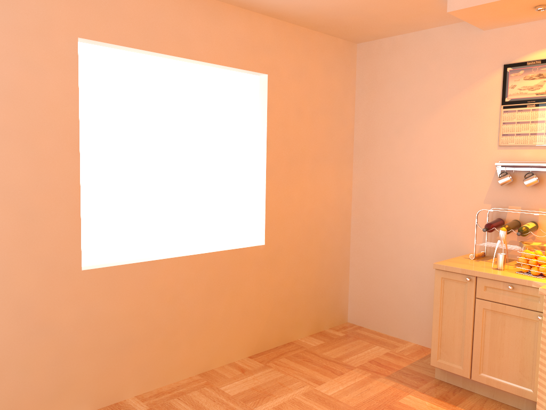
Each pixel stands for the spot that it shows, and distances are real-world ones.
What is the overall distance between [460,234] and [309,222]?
4.11 ft

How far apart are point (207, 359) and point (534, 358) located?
7.22ft

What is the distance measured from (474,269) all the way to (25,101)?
2.93m

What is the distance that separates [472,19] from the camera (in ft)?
11.0

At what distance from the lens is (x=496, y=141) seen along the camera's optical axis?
11.8ft

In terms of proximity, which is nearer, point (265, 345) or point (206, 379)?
point (206, 379)

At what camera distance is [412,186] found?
13.5 feet

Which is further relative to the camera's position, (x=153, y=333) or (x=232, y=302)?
(x=232, y=302)

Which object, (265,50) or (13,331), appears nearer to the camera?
(13,331)

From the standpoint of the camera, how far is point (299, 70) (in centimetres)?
398

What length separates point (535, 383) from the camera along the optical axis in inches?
115

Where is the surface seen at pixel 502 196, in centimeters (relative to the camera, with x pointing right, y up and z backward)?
(173, 6, -358)

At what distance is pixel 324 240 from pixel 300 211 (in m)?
0.44

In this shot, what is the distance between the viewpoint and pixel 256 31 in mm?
3621

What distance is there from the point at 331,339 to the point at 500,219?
5.74 feet

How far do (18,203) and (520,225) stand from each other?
3310 mm

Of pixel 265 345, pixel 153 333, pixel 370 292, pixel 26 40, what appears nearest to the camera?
pixel 26 40

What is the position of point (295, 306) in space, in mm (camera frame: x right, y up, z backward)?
(200, -895, -4166)

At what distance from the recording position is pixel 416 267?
4.13m

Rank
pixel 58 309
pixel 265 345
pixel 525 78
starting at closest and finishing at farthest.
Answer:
1. pixel 58 309
2. pixel 525 78
3. pixel 265 345

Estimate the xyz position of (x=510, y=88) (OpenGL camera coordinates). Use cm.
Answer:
(176, 86, -350)

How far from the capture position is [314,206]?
167 inches

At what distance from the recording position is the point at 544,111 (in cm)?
334
